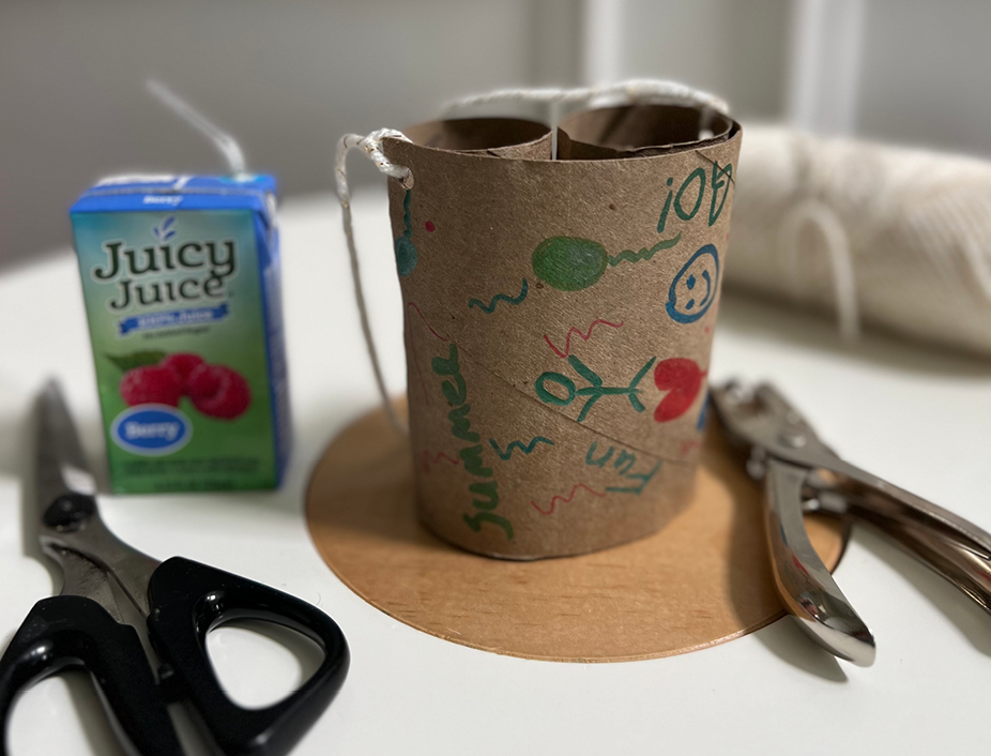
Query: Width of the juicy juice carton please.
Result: About 6 cm across.
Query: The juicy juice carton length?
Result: I'd say 9 cm.
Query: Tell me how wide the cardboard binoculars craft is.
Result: About 8 cm across.
